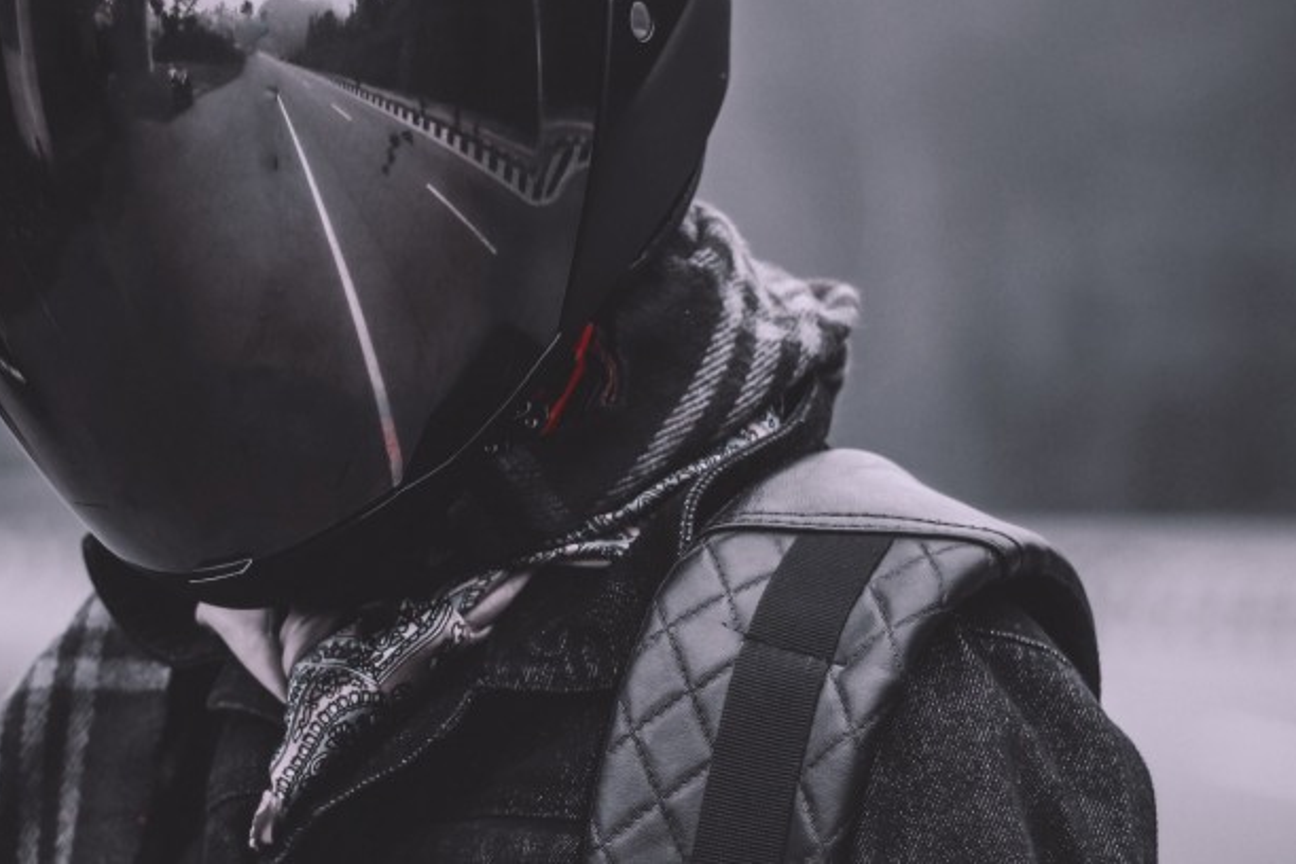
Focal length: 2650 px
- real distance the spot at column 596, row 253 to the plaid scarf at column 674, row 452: 2.5 inches
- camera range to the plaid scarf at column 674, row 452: 29.7 inches
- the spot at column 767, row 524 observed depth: 28.1 inches
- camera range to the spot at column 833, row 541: 27.6 inches
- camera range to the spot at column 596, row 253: 30.7 inches
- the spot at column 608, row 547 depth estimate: 29.3 inches
